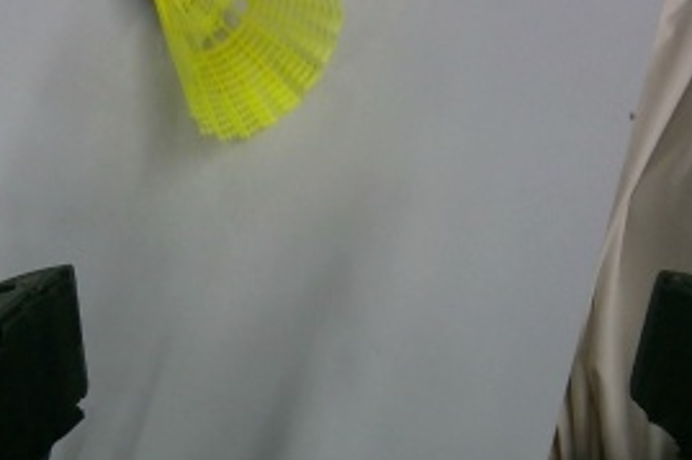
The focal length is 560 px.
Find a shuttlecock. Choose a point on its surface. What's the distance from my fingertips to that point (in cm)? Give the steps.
Where the fingertips would meet: pixel (356, 277), depth ≈ 11.2 cm
Shuttlecock: pixel (243, 42), depth ≈ 21.1 cm
Ahead = object depth - fingertip depth = 21.1 - 11.2 = 9.9 cm
Right of the fingertips ≈ -3.4 cm
Down from the fingertips ≈ -8.7 cm
Straight-line distance = sqrt(ahead^2 + right^2 + down^2) = sqrt(9.9^2 + (-3.4)^2 + (-8.7)^2) = 13.6 cm
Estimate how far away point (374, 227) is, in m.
0.214
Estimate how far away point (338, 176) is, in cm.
21.5
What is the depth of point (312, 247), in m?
0.212
